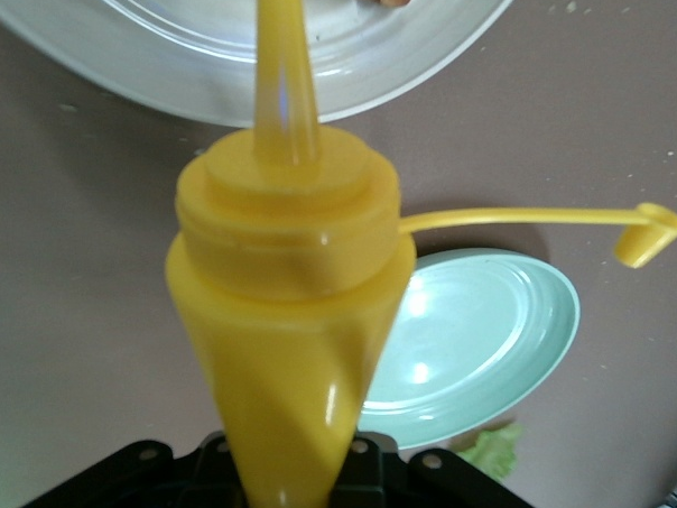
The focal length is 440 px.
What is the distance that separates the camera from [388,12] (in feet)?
0.513

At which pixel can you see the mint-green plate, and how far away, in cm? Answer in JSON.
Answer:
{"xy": [473, 334], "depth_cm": 30.5}

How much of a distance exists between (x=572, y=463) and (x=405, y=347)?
0.393m

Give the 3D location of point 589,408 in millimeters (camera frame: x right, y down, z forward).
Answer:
(258, 160, 441)

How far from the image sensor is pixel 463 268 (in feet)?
0.821

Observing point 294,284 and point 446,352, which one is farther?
point 446,352

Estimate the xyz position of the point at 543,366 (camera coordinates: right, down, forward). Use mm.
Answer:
(152, 84, 320)

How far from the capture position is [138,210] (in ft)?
0.650

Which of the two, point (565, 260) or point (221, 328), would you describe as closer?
point (221, 328)

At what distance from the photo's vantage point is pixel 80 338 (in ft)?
0.775

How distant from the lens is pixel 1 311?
0.215 meters

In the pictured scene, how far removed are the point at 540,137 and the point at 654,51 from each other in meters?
0.062

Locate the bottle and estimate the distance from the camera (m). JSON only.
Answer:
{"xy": [288, 311], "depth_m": 0.101}

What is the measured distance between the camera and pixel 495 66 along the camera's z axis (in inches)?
7.63

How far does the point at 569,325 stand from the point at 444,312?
88 mm

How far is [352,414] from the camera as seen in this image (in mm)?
117

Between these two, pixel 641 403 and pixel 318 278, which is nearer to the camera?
pixel 318 278

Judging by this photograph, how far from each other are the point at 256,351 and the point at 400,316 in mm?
184

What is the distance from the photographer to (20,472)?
0.297 metres
